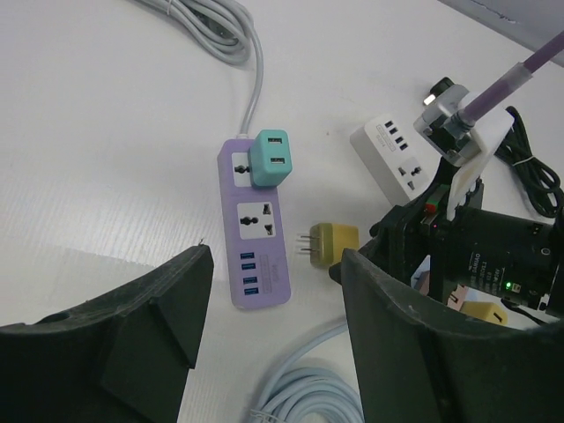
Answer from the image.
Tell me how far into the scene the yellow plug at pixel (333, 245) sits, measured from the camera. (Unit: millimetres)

around 341 mm

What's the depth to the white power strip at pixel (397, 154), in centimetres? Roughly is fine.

around 39 cm

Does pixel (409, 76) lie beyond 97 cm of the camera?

no

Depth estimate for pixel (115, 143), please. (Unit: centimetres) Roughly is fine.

around 32 cm

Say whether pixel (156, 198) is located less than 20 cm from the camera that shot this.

no

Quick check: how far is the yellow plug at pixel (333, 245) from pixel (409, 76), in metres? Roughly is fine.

around 0.28 m

